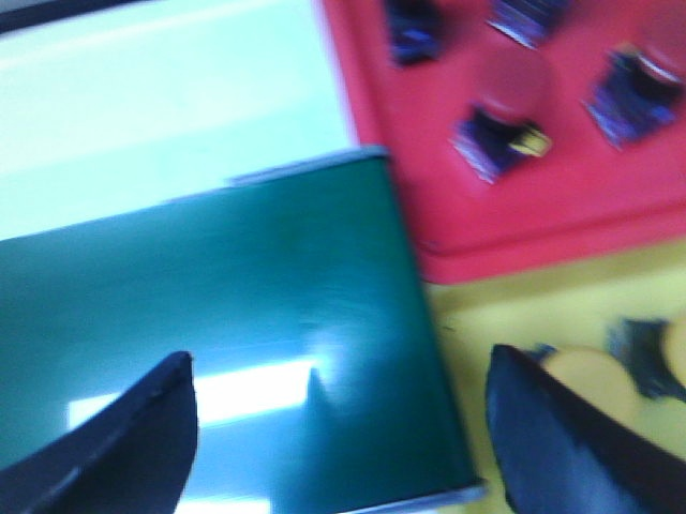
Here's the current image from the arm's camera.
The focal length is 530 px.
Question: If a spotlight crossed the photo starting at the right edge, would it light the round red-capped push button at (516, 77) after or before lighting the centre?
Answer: Before

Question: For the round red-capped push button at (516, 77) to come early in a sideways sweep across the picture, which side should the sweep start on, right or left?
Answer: Right

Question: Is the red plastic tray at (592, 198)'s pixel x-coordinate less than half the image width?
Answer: No

